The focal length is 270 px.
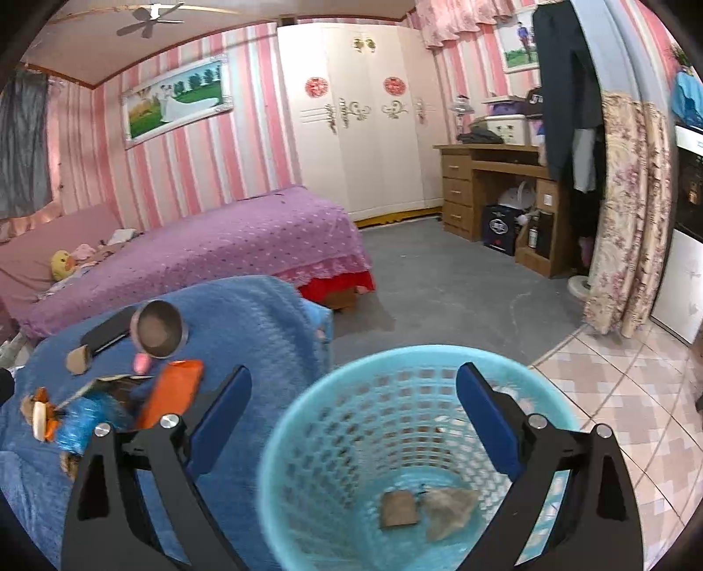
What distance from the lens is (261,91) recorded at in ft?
7.316

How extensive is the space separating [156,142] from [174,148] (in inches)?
10.15

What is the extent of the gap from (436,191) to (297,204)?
186.7cm

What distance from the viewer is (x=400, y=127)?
7.438 ft

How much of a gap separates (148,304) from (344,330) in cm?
92.9

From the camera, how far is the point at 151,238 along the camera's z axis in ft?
5.262

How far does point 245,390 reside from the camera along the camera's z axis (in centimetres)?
10.1

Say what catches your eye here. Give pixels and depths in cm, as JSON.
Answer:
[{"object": "light blue basket", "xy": [308, 417], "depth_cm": 21.9}, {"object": "crumpled beige mask", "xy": [448, 512], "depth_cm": 25.2}, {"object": "wooden desk", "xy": [492, 193], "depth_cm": 174.7}]

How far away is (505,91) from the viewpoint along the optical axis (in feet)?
4.988

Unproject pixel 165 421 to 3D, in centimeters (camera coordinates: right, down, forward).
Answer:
(-5.7, 4.1, 6.1)

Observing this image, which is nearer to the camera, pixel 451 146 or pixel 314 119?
pixel 451 146

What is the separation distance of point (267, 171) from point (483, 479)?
303.5cm

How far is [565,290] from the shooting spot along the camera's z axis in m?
1.133

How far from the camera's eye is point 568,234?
116.9cm

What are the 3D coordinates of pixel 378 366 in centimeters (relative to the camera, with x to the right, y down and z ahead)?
(2.6, 7.8, 26.2)

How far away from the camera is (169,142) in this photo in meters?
2.123

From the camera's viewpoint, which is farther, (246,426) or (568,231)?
(568,231)

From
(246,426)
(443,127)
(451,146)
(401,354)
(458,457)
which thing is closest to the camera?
(246,426)
